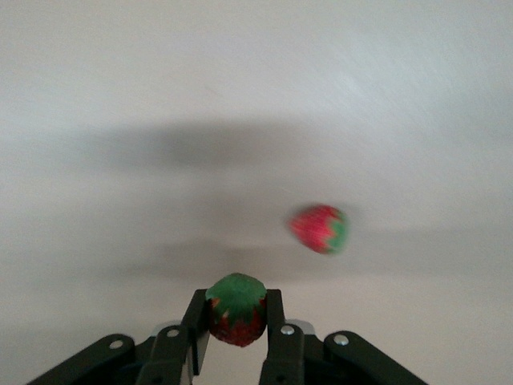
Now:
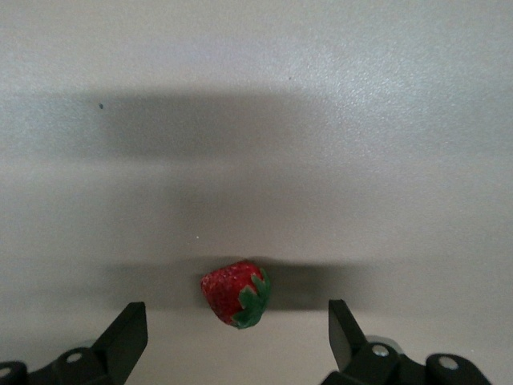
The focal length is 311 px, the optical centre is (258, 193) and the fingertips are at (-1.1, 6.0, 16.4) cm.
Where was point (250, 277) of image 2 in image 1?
[330, 214]
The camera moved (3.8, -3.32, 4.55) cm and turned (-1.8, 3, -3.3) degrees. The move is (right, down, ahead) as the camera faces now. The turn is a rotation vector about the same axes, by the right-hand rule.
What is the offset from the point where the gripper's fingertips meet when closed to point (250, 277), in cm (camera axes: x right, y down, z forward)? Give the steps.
Match in image 1: (330, 214)
Lens distortion: small
Corrected for the turn = (330, 214) rotated by (1.8, -3, 3.3) degrees = (312, 208)
Disparity in y = 208 - 277 = -69 px
Pixels from centre = 208 - 193 = 15 px
Depth = (focal length * move down - pixels from centre * move ahead) / disparity = (311 * (-3.32) - 15 * 4.55) / (-69) = (-1032.52 - 68.25) / (-69) = -1100.77 / (-69) = 16.0 cm
Right of the camera = (x - centre x) * depth / focal length = (250 - 258) * 16.0 / 311 = -0.4 cm
Down from the camera = (y - centre y) * depth / focal length = (277 - 193) * 16.0 / 311 = 4.3 cm
Offset = (right, down, depth) - fingertips = (-0.4, 4.3, 16.0) - (-1.1, 6.0, 16.4) = (0.7, -1.7, -0.4) cm
Between the fingers? maybe
